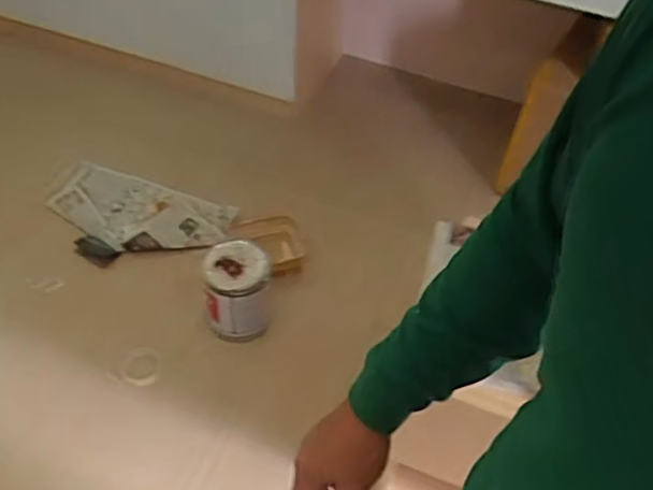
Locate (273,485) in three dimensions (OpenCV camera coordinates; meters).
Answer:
(-0.109, 0.490, 1.399)

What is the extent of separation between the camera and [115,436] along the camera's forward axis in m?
1.45

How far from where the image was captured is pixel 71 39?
7.236 ft

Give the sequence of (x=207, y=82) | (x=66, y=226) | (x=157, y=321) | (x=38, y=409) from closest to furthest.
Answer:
(x=38, y=409)
(x=157, y=321)
(x=66, y=226)
(x=207, y=82)

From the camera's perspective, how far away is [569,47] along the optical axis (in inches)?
72.37

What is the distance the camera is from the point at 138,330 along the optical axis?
1622mm

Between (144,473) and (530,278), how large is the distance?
3.662 feet

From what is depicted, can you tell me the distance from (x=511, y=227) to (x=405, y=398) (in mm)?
170

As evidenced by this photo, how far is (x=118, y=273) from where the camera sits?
1719 mm

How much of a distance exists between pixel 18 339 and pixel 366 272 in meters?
0.84

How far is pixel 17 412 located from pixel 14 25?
54.18 inches

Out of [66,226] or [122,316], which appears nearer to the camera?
[122,316]

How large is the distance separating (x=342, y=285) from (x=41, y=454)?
0.77 metres

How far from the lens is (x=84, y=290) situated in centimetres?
168.2

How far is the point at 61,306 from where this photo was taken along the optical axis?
1.65m

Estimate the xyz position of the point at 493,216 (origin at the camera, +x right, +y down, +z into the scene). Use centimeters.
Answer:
(13.0, -2.2, 53.5)

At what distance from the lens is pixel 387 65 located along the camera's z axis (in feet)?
8.00

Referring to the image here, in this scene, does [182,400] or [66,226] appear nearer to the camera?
[182,400]

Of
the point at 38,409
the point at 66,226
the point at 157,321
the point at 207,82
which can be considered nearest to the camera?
the point at 38,409

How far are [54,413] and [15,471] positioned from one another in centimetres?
14.2

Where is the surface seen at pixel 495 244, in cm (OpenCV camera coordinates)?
(13.2, 0.0, 53.4)

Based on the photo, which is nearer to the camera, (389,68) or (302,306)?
(302,306)

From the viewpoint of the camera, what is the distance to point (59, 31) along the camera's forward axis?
2.21 meters
